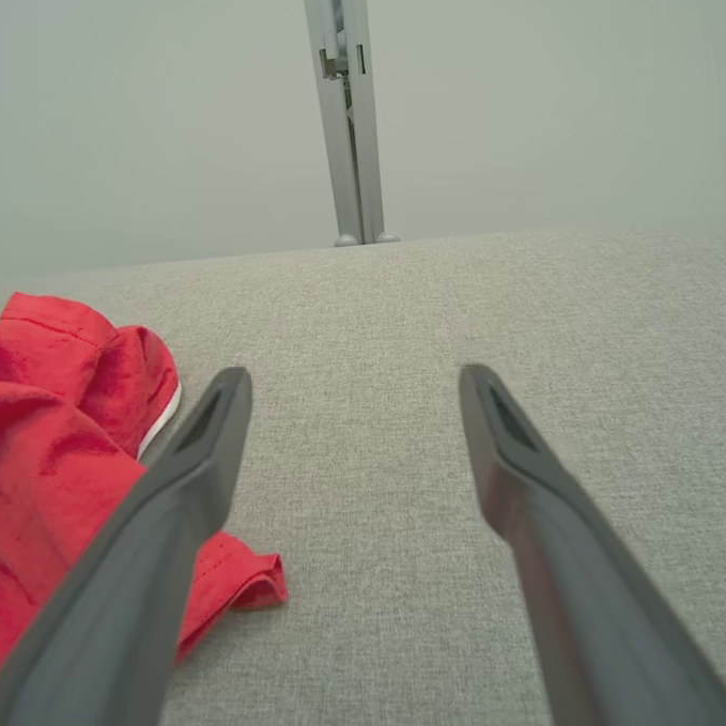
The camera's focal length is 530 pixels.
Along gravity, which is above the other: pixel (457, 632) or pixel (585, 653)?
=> pixel (585, 653)
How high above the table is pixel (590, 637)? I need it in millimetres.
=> 135
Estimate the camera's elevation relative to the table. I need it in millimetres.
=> 201
